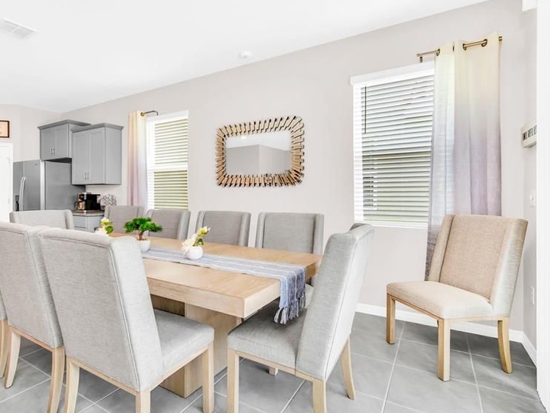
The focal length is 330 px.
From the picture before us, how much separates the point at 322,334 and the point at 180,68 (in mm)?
3426

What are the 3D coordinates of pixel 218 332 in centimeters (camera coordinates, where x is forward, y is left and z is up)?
(200, 35, -77)

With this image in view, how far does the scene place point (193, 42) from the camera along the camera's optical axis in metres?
3.07

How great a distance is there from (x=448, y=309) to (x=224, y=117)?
114 inches

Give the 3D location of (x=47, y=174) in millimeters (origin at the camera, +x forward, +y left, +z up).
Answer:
(4628, 3488, 491)

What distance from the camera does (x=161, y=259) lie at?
1930 millimetres

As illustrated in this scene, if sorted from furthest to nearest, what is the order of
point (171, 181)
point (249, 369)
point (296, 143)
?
point (171, 181) → point (296, 143) → point (249, 369)

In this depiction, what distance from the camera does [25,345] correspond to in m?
2.30

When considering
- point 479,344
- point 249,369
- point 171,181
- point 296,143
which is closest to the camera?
point 249,369

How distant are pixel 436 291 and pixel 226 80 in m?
3.02

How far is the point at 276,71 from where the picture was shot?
351 cm

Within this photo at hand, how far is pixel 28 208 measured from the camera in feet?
15.3

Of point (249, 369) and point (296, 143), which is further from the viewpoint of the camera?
point (296, 143)

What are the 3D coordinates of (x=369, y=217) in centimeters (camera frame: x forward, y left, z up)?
(320, -87, -9)

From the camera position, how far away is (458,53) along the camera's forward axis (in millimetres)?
2714

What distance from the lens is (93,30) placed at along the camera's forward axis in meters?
2.75

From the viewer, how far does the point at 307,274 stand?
1.88m

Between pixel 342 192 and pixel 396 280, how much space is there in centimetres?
91

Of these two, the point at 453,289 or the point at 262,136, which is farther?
the point at 262,136

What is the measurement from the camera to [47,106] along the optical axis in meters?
5.06

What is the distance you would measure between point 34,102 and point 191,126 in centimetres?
293

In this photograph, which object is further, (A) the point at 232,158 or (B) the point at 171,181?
(B) the point at 171,181

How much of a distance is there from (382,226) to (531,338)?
124 cm
